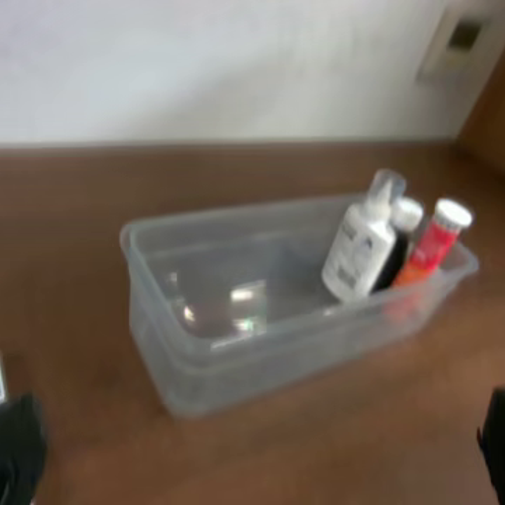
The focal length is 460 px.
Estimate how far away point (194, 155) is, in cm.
67.7
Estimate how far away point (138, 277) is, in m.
0.323
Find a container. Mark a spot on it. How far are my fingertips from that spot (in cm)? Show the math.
Where the fingertips would meet: pixel (262, 414), depth ≈ 9.5 cm
Container: pixel (230, 299), depth ≈ 45.6 cm
Forward = object depth − fingertip depth = 45.6 − 9.5 = 36.1 cm
Right of the fingertips ≈ -3.5 cm
Down from the fingertips ≈ 1.2 cm
Straight-line distance = √(forward² + right² + down²) = √(36.1² + (-3.5)² + 1.2²) = 36.3 cm
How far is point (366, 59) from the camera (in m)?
0.789
